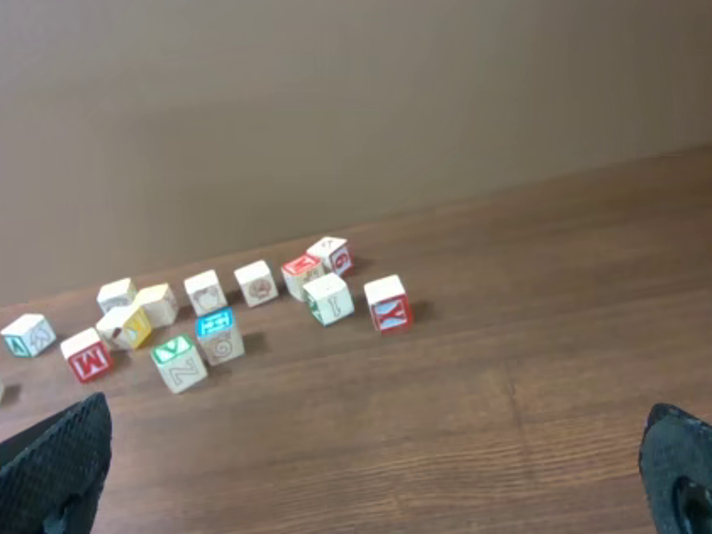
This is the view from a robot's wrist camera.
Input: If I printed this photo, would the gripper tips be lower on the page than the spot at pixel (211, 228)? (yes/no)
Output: yes
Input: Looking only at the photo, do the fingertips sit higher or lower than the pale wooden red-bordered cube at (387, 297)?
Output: lower
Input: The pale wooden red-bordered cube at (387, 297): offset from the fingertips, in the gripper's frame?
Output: right: 0.7 cm / down: 15.8 cm / forward: 29.8 cm
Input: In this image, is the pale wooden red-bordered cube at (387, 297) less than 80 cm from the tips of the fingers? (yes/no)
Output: yes
